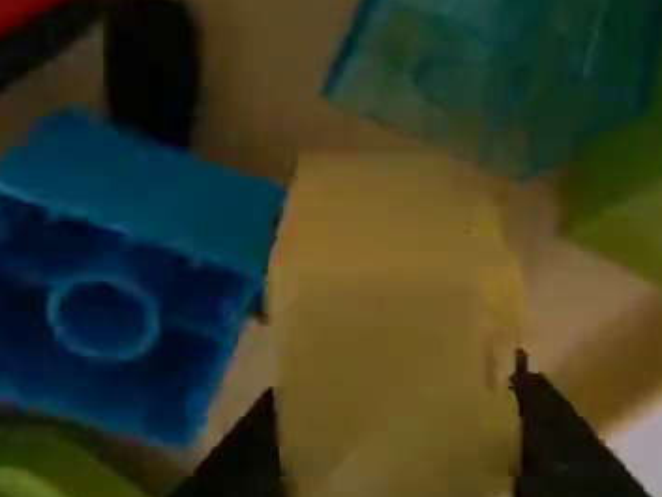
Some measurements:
### If you were moving the blue brick at pixel (107, 276) instead, would you move it right or left, as the camera sees it, to put it dead centre?
Options: left | right
right

### With x increasing rightward in the image, would sorting the list [the yellow block at pixel (400, 325), the blue brick at pixel (107, 276)] by descending x leave it unchanged?
Options: no | yes
yes

